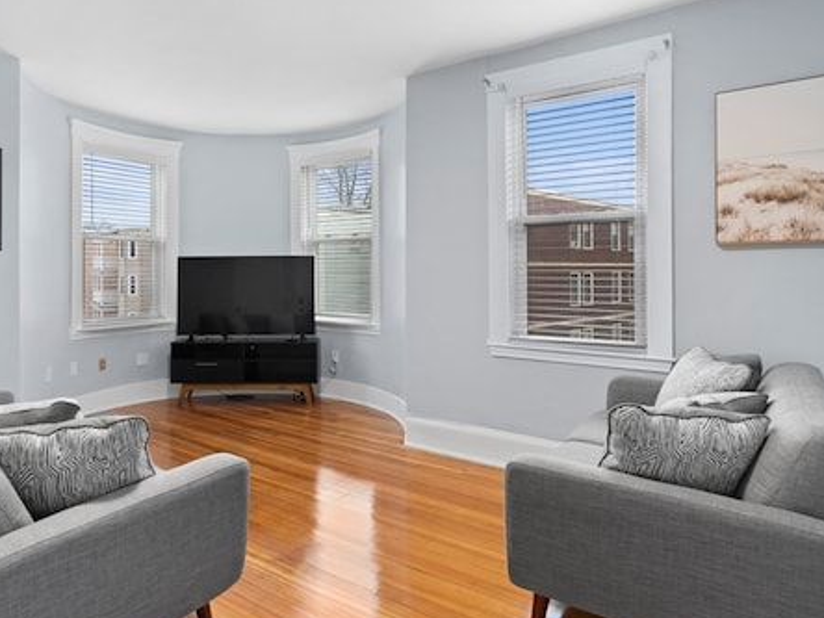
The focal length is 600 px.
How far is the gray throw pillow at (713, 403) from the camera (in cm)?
194.0
